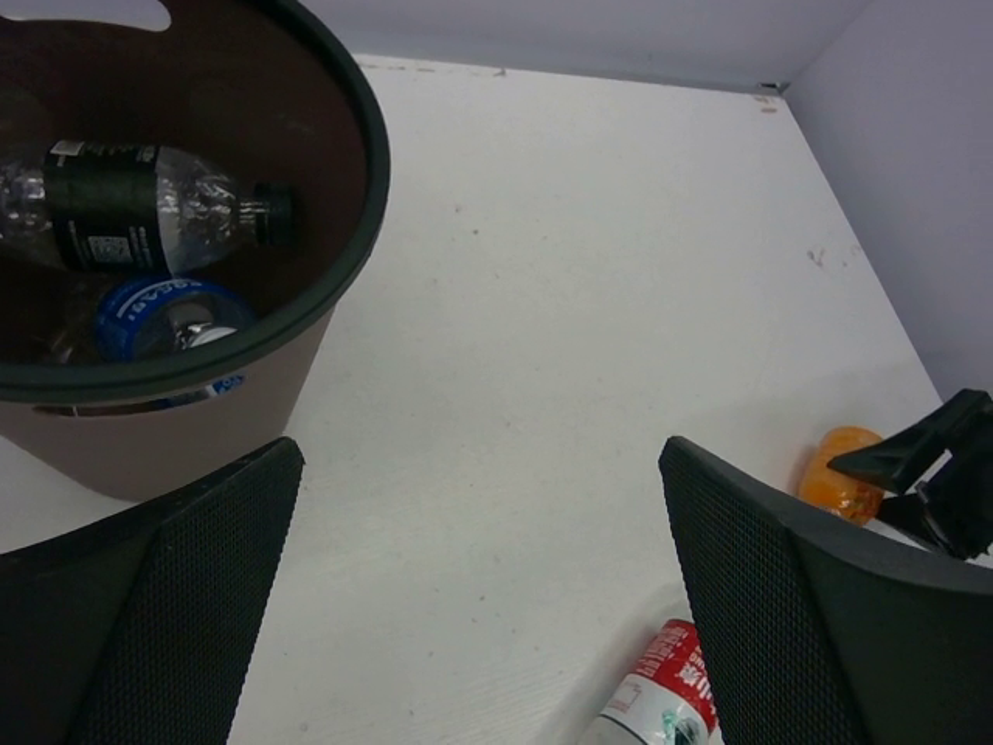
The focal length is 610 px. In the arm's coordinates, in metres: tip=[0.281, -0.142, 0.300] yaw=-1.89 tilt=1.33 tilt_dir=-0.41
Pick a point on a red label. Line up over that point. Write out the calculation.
Red label: pixel (671, 660)
Spot straight below the gripper: (329, 607)
Offset right in the image ≈ 0.223 m
Offset up in the image ≈ -0.031 m
Image right, in the arm's axes = (cos(yaw), sin(yaw)) = (cos(-1.89), sin(-1.89)) = (-0.314, -0.949)
Image up, in the arm's axes = (-sin(yaw), cos(yaw)) = (0.949, -0.314)
Move = offset right * image right + offset up * image up = 0.223 * (-0.314, -0.949) + (-0.031) * (0.949, -0.314) = (-0.099, -0.202) m
Goal = tip + move = (0.281, -0.142) + (-0.099, -0.202) = (0.182, -0.344) m
Distance to move = sqrt((-0.099)^2 + (-0.202)^2) = 0.225 m
Lined up already (within 0.02 m)? 0.225 >= 0.02, so no
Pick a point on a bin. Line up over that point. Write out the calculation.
Bin: pixel (250, 86)
Spot straight below the gripper: (329, 607)
Offset right in the image ≈ -0.086 m
Offset up in the image ≈ 0.195 m
Image right, in the arm's axes = (cos(yaw), sin(yaw)) = (cos(-1.89), sin(-1.89)) = (-0.314, -0.949)
Image up, in the arm's axes = (-sin(yaw), cos(yaw)) = (0.949, -0.314)
Move = offset right * image right + offset up * image up = -0.086 * (-0.314, -0.949) + 0.195 * (0.949, -0.314) = (0.212, 0.020) m
Goal = tip + move = (0.281, -0.142) + (0.212, 0.020) = (0.493, -0.122) m
Distance to move = sqrt(0.212^2 + 0.020^2) = 0.213 m
Lined up already (within 0.02 m)? 0.213 >= 0.02, so no
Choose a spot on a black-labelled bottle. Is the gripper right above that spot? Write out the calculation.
Black-labelled bottle: pixel (84, 205)
Spot straight below the gripper: (329, 607)
Offset right in the image ≈ -0.142 m
Offset up in the image ≈ 0.137 m
Image right, in the arm's axes = (cos(yaw), sin(yaw)) = (cos(-1.89), sin(-1.89)) = (-0.314, -0.949)
Image up, in the arm's axes = (-sin(yaw), cos(yaw)) = (0.949, -0.314)
Move = offset right * image right + offset up * image up = -0.142 * (-0.314, -0.949) + 0.137 * (0.949, -0.314) = (0.175, 0.092) m
Goal = tip + move = (0.281, -0.142) + (0.175, 0.092) = (0.456, -0.050) m
Distance to move = sqrt(0.175^2 + 0.092^2) = 0.198 m
Lined up (within 0.02 m)? 0.198 >= 0.02, so no
